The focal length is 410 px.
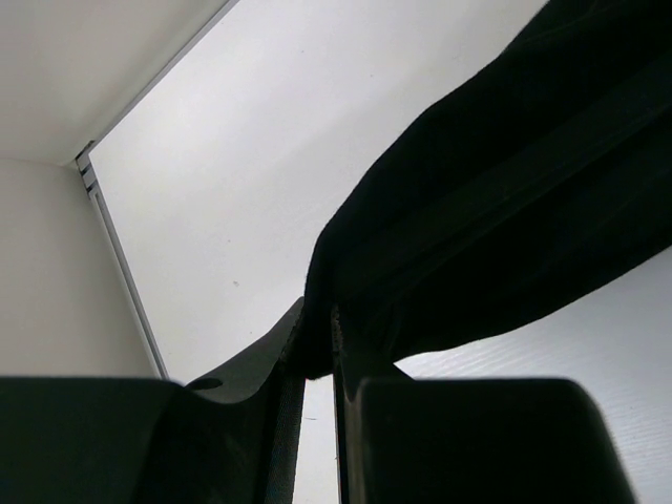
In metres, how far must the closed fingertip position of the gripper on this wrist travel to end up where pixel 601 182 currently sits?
0.17

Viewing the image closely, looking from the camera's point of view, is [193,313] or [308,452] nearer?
[308,452]

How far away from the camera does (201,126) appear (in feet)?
1.61

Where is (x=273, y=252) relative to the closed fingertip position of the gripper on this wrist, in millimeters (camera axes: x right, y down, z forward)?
(-62, -20, 299)

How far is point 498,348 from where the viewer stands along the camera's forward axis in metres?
0.35

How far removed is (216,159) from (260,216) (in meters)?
0.09

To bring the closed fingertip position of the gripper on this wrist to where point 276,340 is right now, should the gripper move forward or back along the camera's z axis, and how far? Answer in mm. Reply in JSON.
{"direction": "back", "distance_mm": 49}

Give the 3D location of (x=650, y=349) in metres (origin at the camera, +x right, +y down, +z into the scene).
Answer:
(0.233, 0.069, 0.302)

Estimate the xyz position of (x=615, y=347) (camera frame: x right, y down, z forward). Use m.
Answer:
(0.214, 0.070, 0.312)

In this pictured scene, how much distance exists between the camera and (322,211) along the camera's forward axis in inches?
16.61

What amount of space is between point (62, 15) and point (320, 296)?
46.9cm

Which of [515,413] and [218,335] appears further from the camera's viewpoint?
[218,335]

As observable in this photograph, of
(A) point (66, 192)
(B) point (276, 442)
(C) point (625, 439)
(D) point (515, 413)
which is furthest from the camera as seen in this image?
(A) point (66, 192)

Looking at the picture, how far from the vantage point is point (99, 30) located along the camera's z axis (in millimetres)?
456

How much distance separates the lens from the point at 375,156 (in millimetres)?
395

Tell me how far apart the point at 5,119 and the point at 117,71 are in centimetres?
14.7

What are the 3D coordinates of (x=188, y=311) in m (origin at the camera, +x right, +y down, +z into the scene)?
(-0.181, 0.068, 0.506)

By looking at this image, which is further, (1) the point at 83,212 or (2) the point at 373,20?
(1) the point at 83,212

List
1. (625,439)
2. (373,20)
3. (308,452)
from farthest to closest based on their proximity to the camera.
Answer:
(308,452) → (373,20) → (625,439)

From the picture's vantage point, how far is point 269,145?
1.474 feet

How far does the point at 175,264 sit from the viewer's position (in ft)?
1.68

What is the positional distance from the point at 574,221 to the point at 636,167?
38 mm

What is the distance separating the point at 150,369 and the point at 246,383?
22.19 inches

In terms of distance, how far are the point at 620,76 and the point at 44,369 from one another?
59.3cm

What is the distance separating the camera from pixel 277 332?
0.11 metres

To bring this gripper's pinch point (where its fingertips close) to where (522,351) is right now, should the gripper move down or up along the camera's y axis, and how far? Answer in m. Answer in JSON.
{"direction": "down", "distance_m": 0.062}

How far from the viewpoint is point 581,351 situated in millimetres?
322
